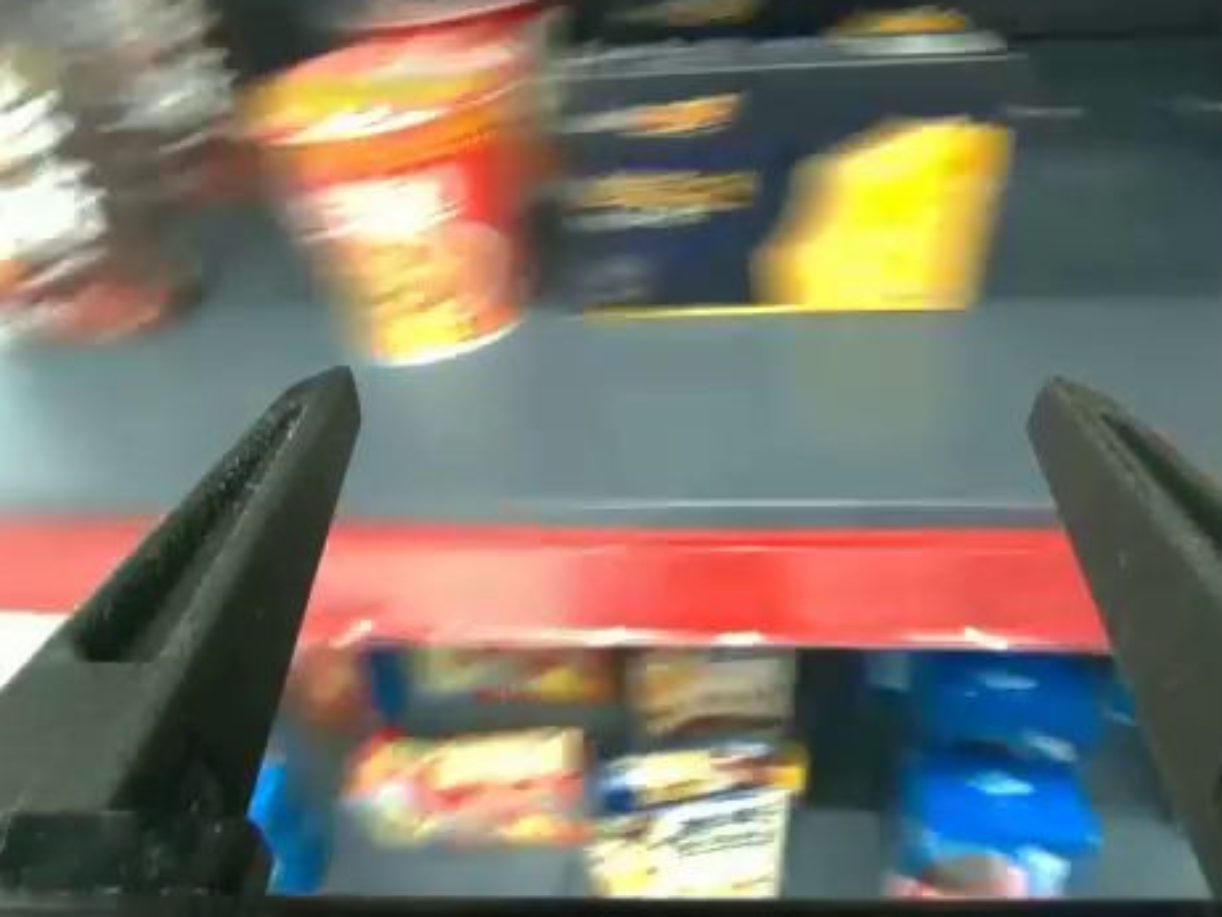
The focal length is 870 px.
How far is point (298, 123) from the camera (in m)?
0.291
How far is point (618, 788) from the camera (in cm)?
49.6
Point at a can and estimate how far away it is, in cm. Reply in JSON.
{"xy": [388, 123], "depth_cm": 28.7}
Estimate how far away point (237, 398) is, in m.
0.353
